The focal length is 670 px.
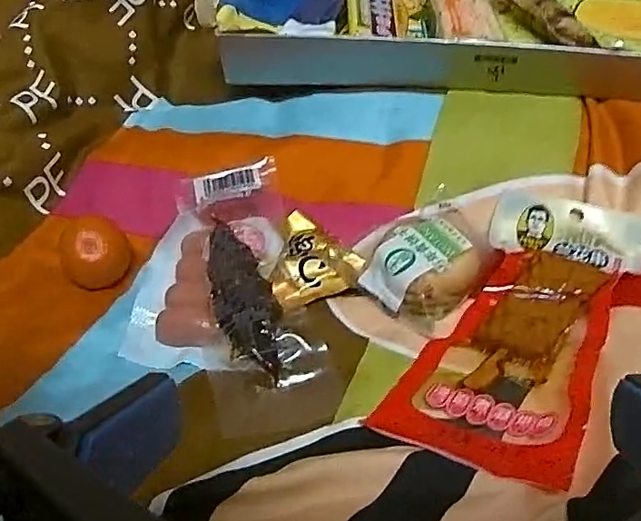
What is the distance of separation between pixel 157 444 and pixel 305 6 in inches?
15.04

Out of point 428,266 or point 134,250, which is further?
point 134,250

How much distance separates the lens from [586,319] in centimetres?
27.7

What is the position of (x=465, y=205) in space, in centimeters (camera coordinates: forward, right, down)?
(34.1, 7.4, -2.8)

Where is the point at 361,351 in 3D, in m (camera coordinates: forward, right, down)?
(0.289, 0.017, 0.039)

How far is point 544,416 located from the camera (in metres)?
0.240

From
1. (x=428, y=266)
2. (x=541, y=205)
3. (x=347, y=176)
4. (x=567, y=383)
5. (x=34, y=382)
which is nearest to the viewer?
(x=567, y=383)

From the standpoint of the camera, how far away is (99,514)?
2.73 inches

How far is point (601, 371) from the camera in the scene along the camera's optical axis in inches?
9.63

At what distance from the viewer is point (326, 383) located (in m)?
0.269

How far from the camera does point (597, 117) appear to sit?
1.160ft

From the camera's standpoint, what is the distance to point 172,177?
1.206ft

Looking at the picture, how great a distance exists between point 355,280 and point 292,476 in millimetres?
120

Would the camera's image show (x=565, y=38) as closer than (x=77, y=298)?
No

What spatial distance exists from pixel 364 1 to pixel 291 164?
0.447 feet

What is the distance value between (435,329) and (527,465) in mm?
86

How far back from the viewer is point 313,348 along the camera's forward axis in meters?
0.274

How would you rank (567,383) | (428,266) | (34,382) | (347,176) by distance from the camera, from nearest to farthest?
(567,383) → (34,382) → (428,266) → (347,176)

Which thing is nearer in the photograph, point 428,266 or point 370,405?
point 370,405

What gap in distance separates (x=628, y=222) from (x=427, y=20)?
19.3cm

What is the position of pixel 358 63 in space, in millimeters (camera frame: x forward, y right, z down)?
(380, 21, -114)

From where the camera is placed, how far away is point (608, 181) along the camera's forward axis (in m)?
0.327

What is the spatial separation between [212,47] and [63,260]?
0.214m
